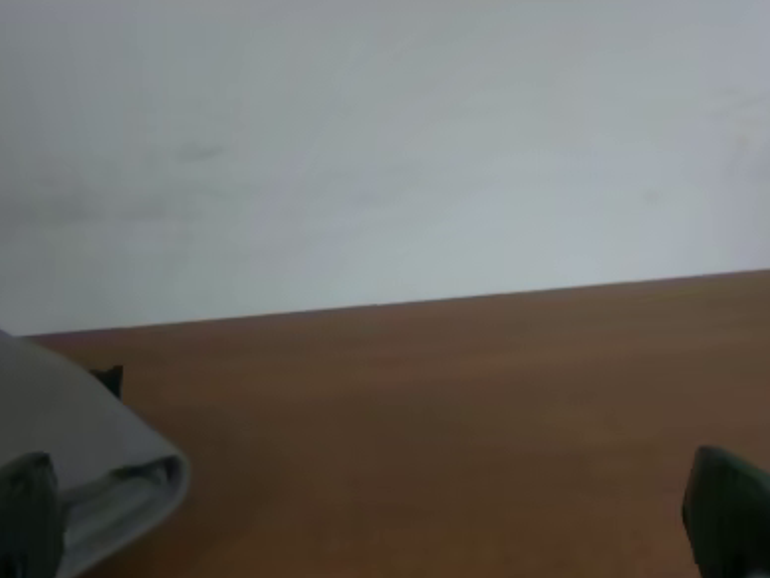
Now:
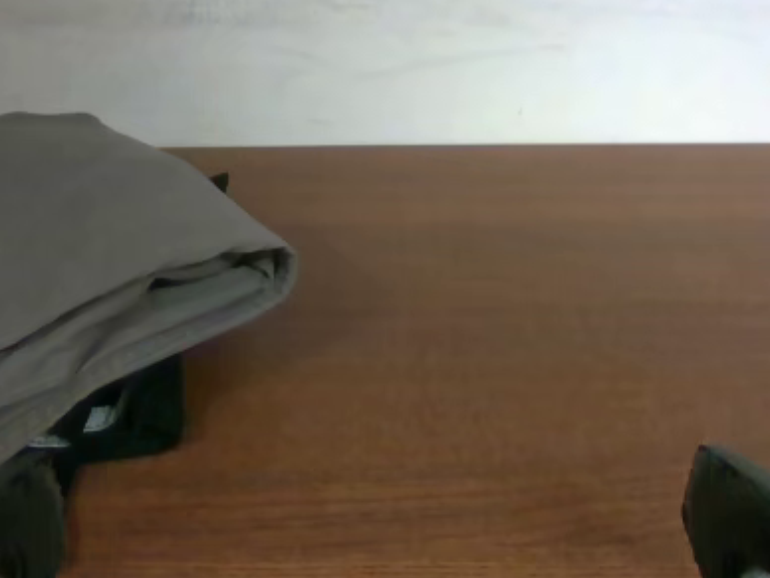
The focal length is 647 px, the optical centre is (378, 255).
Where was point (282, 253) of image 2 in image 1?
[173, 460]
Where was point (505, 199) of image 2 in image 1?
[397, 361]
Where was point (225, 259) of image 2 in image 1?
[114, 475]
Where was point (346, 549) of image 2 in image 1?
out of view
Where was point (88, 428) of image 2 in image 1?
out of view
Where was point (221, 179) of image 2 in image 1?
[113, 376]
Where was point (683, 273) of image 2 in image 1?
[563, 421]
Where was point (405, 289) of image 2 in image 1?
[306, 467]
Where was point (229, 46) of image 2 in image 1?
[122, 234]
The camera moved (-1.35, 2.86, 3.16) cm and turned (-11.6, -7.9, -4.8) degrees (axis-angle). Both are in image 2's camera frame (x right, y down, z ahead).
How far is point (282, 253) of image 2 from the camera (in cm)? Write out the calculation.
In image 1: (173, 460)
Lens distortion: small
Corrected for the turn = (173, 460) rotated by (11.6, 7.9, 4.8) degrees = (264, 306)
Parallax in y = 306 − 253 = 53 px
Pixels from centre = 306 − 255 = 51 px
Depth = (focal length × move down − pixels from centre × move ahead) ÷ parallax = (647 × 2.86 − 51 × 3.16) ÷ 53 = (1850.42 − 161.16) ÷ 53 = 1689.26 ÷ 53 = 31.9 cm
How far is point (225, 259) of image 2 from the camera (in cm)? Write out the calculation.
In image 1: (114, 475)
Lens distortion: small
Corrected for the turn = (114, 475) rotated by (11.6, 7.9, 4.8) degrees = (211, 313)
Parallax in y = 313 − 259 = 54 px
Pixels from centre = 313 − 255 = 58 px
Depth = (focal length × move down − pixels from centre × move ahead) ÷ parallax = (647 × 2.86 − 58 × 3.16) ÷ 54 = (1850.42 − 183.28) ÷ 54 = 1667.14 ÷ 54 = 30.9 cm
